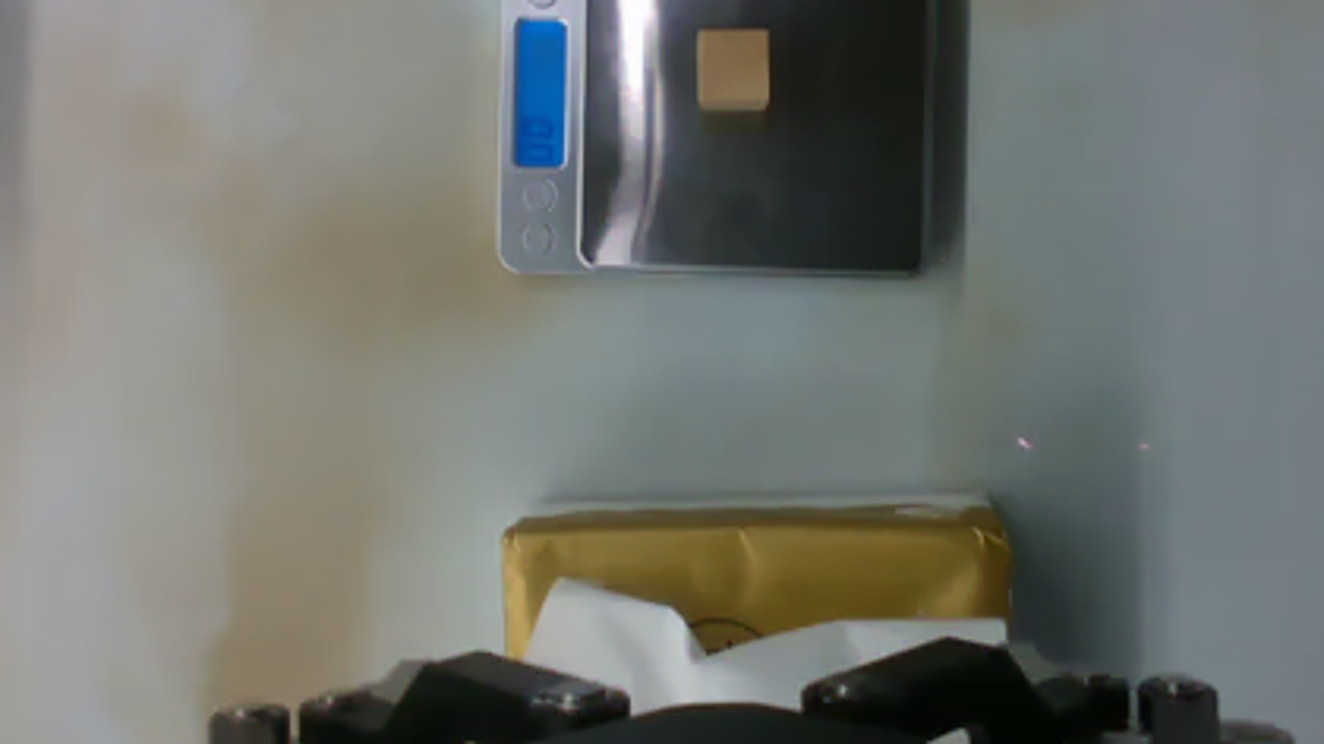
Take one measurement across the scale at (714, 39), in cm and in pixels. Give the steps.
True size ~ 12.3 cm
Edge pixels: (502, 94), (934, 94)
Size in pixels = 934 - 502 = 432 px
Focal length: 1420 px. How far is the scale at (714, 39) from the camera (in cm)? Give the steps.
Depth = focal length * true size / size in pixels = 1420 * 12.3 / 432 = 40.4 cm
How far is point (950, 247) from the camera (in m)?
0.42
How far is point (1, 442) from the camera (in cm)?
41.3
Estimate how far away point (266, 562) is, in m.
0.41
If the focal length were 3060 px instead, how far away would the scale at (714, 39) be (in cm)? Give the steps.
Depth = focal length * true size / size in pixels = 3060 * 12.3 / 432 = 87.1 cm
